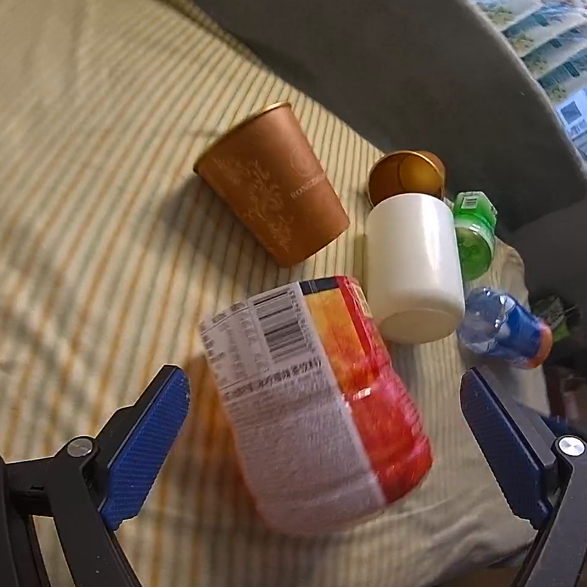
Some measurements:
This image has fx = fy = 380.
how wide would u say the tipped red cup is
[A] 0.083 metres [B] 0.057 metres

B

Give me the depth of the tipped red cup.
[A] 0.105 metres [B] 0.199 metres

B

